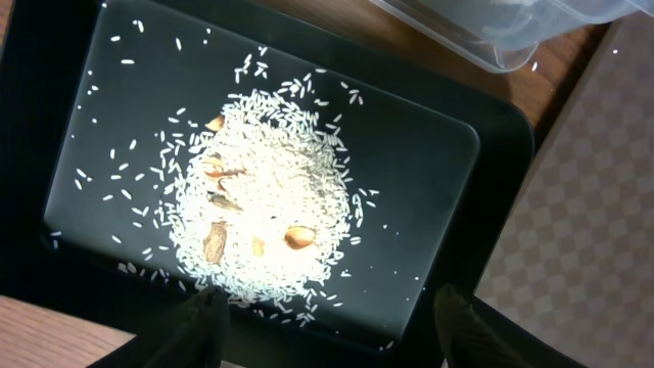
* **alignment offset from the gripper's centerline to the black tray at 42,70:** left 15.4 centimetres, up 5.0 centimetres
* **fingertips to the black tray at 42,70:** 19.9 centimetres
